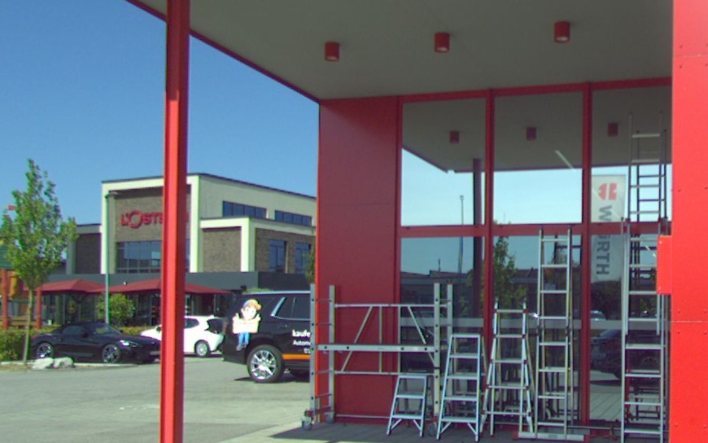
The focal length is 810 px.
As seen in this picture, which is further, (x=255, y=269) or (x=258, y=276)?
(x=255, y=269)

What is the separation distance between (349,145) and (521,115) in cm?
242

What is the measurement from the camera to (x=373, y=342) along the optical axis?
10013 millimetres

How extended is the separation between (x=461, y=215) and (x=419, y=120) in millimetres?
2174

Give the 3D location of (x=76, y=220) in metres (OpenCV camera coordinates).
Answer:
(-7.64, 0.02, 24.15)

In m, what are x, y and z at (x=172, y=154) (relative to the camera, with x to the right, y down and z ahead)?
(-1.33, -0.48, 6.44)

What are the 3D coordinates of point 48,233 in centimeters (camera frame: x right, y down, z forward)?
(-876, 40, 2522)

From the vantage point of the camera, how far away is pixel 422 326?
32.3 ft

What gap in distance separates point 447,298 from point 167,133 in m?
4.22

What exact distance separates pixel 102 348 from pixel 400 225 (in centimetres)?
1808

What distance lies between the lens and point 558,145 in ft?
42.0

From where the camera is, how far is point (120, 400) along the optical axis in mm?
14377

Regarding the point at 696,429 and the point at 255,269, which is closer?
the point at 696,429

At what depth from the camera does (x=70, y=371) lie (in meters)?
23.2

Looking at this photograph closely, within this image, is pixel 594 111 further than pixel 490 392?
Yes

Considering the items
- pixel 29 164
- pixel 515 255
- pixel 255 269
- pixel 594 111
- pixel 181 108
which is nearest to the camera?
pixel 181 108

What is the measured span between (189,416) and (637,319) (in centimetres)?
658

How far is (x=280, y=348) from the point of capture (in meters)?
17.9

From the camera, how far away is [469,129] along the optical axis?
468 inches

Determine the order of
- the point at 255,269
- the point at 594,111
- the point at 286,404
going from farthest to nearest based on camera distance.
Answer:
the point at 255,269, the point at 286,404, the point at 594,111

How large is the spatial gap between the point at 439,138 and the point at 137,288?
89.0 feet

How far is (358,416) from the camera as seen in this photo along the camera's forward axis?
994 centimetres

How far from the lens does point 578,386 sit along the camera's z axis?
957cm
